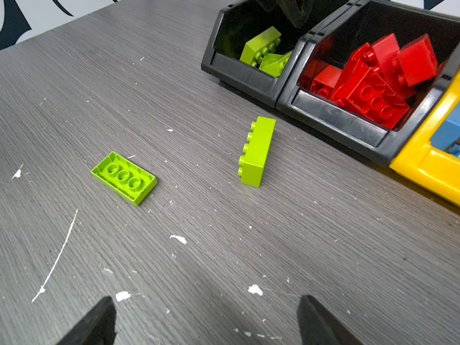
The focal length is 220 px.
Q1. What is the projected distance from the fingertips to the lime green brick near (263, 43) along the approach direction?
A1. 304 millimeters

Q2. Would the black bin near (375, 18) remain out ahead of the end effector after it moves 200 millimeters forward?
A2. Yes

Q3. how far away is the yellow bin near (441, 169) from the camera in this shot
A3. 184 millimeters

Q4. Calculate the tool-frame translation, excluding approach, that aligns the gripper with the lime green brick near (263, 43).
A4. Right by 83 millimeters; up by 103 millimeters

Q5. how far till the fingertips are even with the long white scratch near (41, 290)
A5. 67 millimeters

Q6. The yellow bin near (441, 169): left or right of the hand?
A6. Right

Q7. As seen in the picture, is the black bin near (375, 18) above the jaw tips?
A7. Yes

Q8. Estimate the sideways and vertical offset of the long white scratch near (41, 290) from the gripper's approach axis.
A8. Left by 137 millimeters; down by 74 millimeters

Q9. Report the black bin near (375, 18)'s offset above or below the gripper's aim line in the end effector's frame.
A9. Up by 128 millimeters

